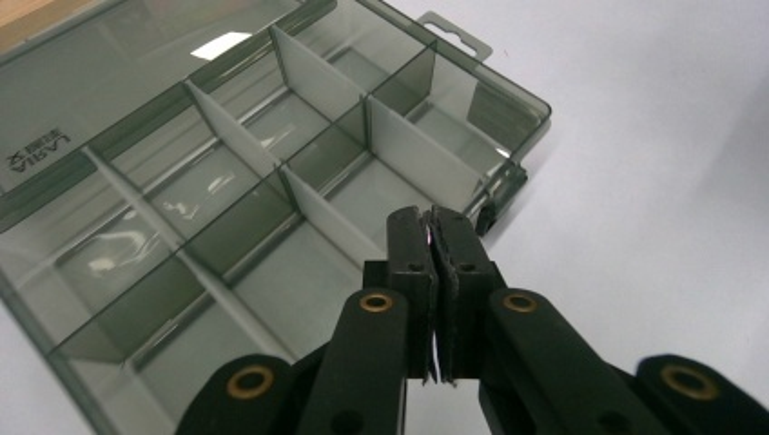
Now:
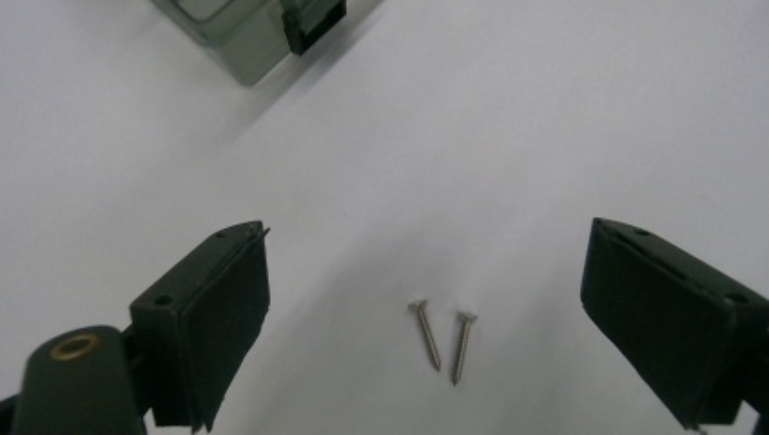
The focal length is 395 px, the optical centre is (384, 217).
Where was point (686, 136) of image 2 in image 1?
out of view
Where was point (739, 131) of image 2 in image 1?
out of view
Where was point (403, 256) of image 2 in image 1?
out of view
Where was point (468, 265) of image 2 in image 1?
out of view
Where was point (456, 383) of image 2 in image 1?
out of view
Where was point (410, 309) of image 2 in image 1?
out of view
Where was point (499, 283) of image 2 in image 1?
out of view
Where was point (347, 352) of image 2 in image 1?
out of view
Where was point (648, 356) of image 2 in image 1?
on the gripper
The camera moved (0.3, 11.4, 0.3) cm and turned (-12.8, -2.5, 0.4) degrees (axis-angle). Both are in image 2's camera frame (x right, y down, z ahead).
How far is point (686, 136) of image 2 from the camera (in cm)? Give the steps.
Match in image 1: out of view, so can't triangulate
Depth ~ 15.0 cm
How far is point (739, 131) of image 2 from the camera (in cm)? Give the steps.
Match in image 1: out of view, so can't triangulate
Depth ~ 15.0 cm
